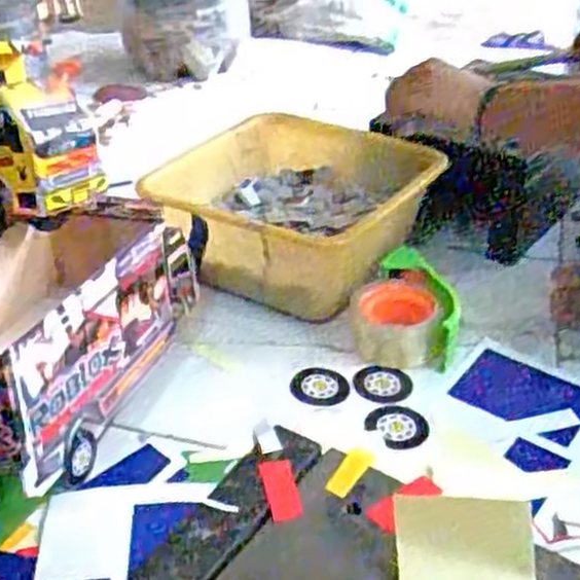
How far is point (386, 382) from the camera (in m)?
0.797
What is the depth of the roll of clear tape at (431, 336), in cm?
85.0
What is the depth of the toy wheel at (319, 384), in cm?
80.2
